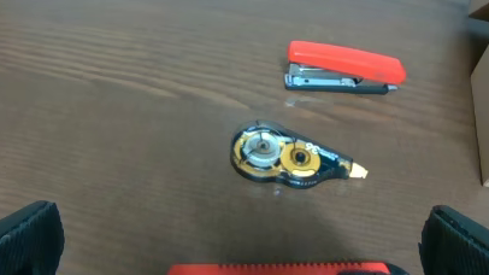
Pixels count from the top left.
Q1. Which way should I slide the crop box to centre the red stapler at [329, 68], left or right? Format: JSON
A1. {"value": "right"}

Q2. Scanning sideways across the image, starting from which edge, right or left, would the red stapler at [329, 68] turn up sooner? Format: JSON
A2. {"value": "right"}

